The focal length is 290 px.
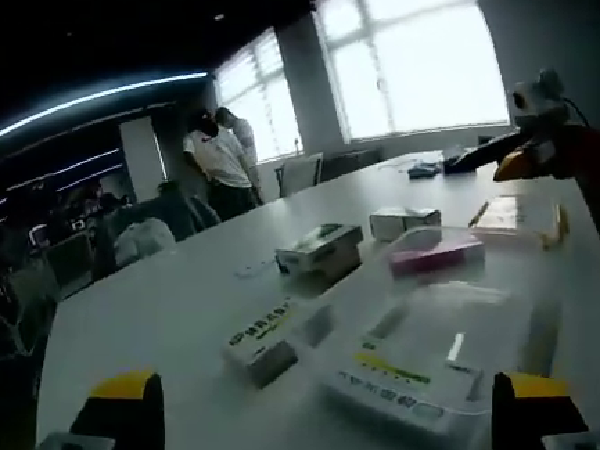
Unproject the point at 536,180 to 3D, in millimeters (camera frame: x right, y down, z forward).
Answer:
(698, -148, 661)

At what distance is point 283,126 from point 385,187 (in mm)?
3207

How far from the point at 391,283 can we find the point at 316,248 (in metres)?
0.115

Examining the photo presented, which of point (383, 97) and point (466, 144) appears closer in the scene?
point (466, 144)

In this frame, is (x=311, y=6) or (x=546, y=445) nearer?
(x=546, y=445)

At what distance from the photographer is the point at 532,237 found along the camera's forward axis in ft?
1.166

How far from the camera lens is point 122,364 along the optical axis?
33.6 centimetres

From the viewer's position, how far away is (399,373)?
0.187 metres

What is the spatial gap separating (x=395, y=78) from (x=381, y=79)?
0.167 m

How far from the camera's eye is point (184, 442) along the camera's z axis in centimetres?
19.6

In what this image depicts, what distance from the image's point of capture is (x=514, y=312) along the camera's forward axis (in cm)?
23.7

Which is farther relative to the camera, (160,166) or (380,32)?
(160,166)

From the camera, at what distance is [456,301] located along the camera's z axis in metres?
0.294

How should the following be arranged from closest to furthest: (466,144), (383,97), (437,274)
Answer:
(437,274), (466,144), (383,97)

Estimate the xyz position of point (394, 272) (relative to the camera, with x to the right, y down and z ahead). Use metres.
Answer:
(0.132, 0.066, 0.395)

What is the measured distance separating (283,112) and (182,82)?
2.587m

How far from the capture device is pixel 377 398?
170 millimetres

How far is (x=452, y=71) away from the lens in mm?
2091

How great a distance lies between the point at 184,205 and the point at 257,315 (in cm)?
112.0

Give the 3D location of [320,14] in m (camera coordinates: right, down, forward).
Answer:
(0.163, -2.483, 2.808)

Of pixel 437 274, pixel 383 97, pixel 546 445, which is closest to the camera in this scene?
pixel 546 445

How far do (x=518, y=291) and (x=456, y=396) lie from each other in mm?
197

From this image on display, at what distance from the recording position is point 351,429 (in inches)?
7.13
